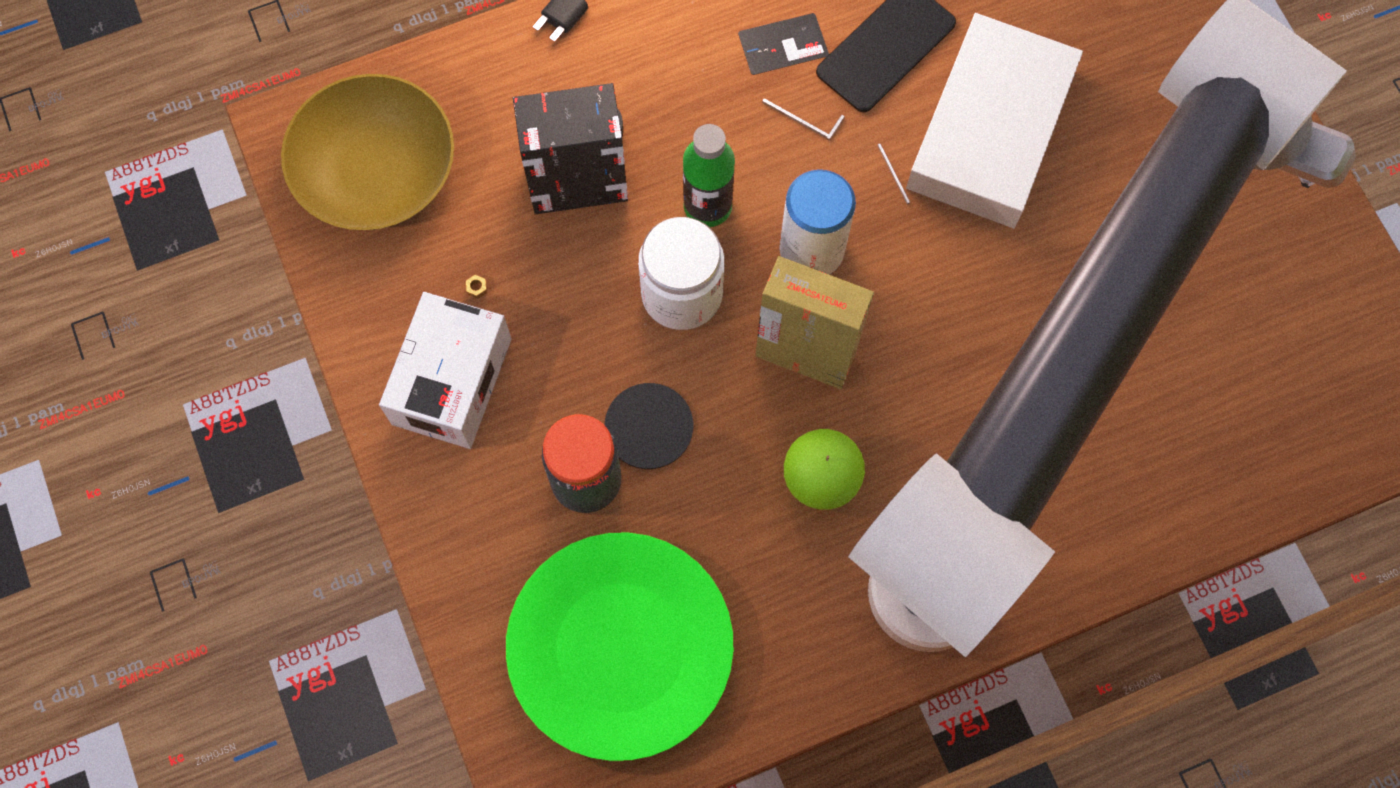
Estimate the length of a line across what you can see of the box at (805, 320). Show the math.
Real span ≈ 9.3 cm
Edge pixels: (761, 304), (858, 340)
Span in the image = √((858 − 761)² + (340 − 304)²) = 103 px
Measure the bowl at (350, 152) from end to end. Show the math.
Real span ≈ 17.2 cm
Edge pixels: (281, 152), (453, 152)
Span in the image = 453 − 281 = 172 px
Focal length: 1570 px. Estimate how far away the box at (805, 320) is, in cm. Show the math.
Depth = focal length × real span ÷ span in the image = 1570 × 9.3 ÷ 103 = 141.8 cm
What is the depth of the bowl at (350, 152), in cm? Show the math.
Depth = focal length × real span ÷ span in the image = 1570 × 17.2 ÷ 172 = 157.0 cm
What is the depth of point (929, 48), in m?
1.652
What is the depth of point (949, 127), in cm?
158.5
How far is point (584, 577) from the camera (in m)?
1.479
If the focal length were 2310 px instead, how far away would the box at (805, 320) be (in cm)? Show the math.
Depth = focal length × real span ÷ span in the image = 2310 × 9.3 ÷ 103 = 208.6 cm
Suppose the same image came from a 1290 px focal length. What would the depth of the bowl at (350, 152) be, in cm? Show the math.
Depth = focal length × real span ÷ span in the image = 1290 × 17.2 ÷ 172 = 129.0 cm
